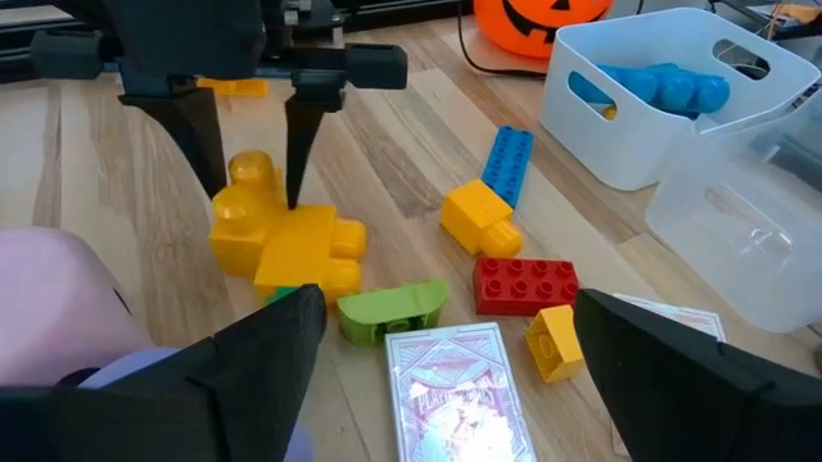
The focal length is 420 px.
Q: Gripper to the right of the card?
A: no
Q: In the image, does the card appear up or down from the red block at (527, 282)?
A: down
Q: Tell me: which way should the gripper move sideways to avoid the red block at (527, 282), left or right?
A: left
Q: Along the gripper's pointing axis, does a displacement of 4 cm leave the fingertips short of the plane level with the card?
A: yes
